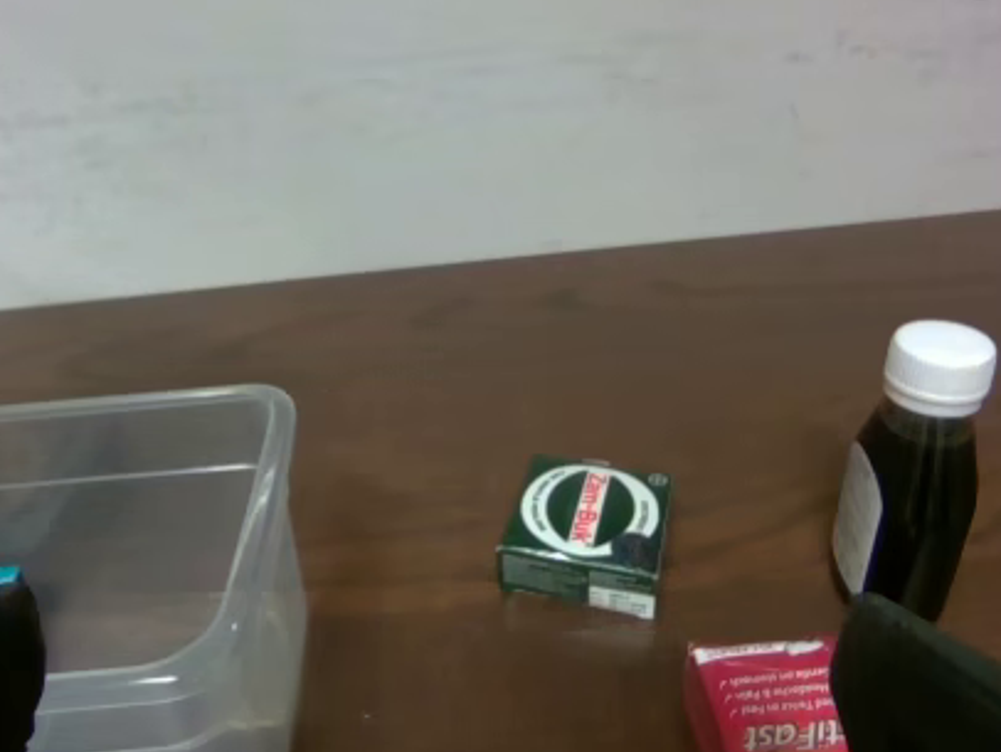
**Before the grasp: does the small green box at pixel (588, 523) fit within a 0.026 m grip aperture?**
Nope

